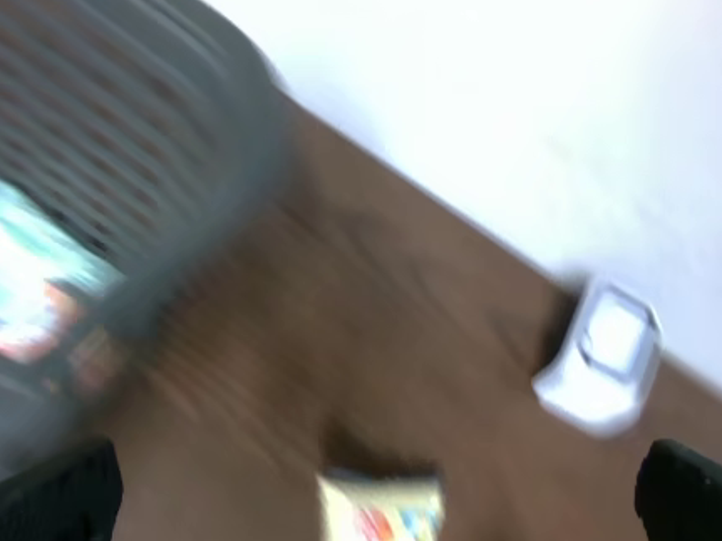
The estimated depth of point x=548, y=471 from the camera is 51.9 cm.
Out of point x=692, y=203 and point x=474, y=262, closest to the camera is point x=692, y=203.
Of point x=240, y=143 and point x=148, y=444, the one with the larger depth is point x=148, y=444.
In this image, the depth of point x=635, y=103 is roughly 45.7 cm.
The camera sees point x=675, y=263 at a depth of 54.9 cm.
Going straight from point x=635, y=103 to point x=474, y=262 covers 22.7 cm.
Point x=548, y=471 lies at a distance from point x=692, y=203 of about 28.8 cm.
